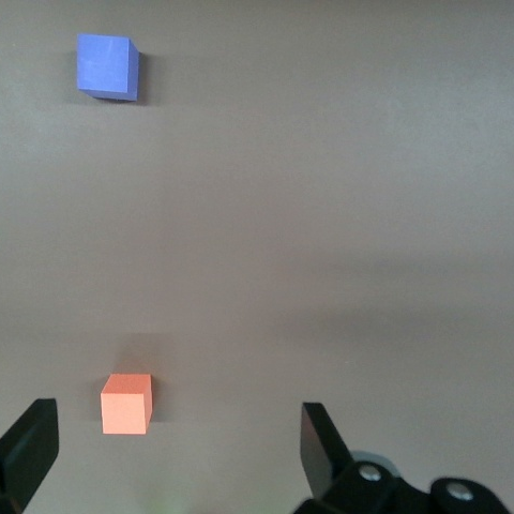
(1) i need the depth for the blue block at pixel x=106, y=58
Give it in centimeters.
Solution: 47.6 centimetres
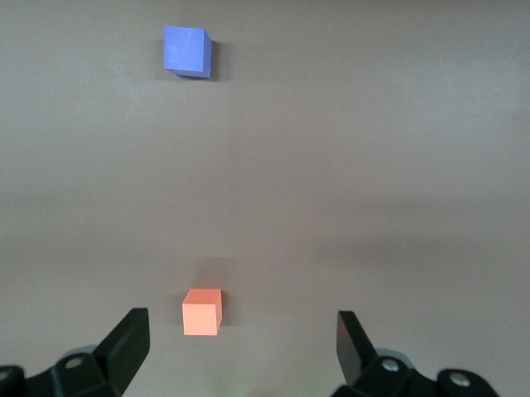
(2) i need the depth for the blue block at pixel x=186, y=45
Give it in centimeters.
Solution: 47.6 centimetres
